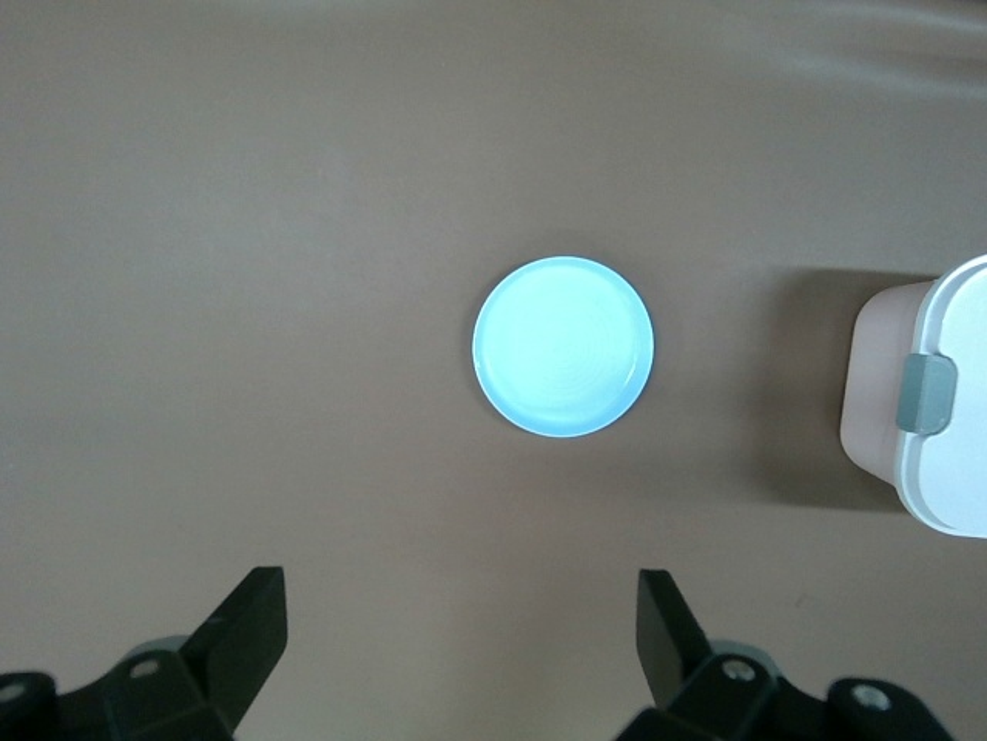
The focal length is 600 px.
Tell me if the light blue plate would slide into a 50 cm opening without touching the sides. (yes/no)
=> Yes
